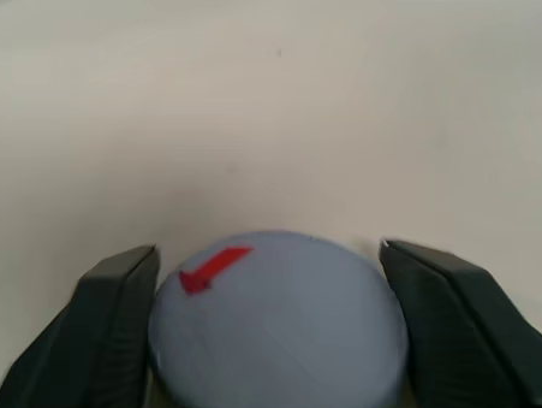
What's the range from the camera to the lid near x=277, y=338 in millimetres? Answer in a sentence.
I'd estimate 79 mm.
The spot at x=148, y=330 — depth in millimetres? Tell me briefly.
Close to 84 mm.
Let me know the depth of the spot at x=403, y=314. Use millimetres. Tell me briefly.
About 89 mm.
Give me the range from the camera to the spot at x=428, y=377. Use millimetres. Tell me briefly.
Roughly 77 mm from the viewpoint.
